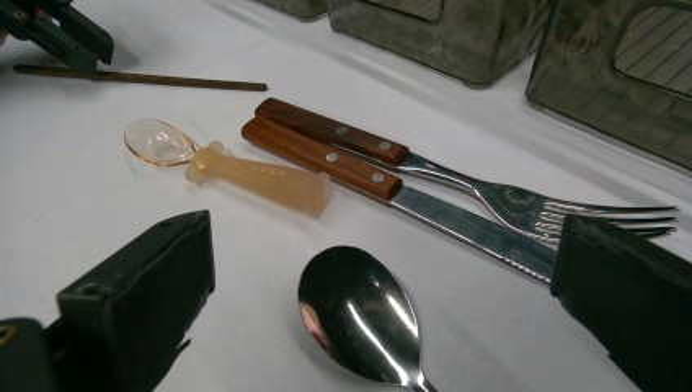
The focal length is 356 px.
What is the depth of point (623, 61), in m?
0.150
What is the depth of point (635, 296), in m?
0.064
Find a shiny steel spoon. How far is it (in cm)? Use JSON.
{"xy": [360, 314], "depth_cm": 11.8}
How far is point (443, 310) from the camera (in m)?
0.129
